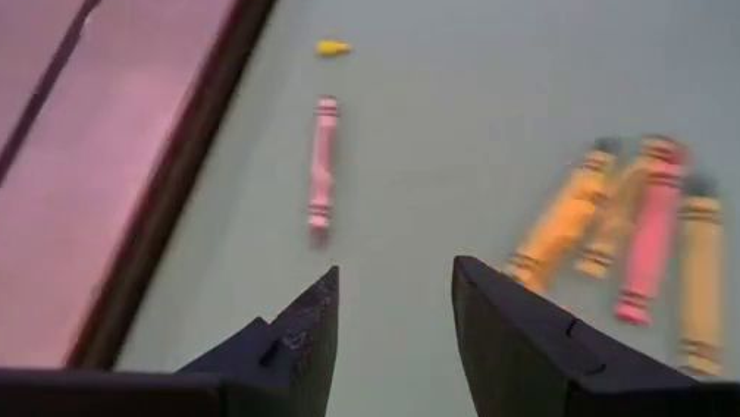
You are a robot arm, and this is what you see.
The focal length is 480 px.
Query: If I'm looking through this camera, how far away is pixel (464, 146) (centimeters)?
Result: 26.2
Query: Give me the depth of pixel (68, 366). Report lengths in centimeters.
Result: 23.8
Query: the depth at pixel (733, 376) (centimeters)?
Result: 20.9
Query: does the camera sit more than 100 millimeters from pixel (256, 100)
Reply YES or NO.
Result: YES
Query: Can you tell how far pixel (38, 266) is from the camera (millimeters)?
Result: 1187
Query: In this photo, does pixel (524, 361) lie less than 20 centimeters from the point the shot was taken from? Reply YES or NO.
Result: YES
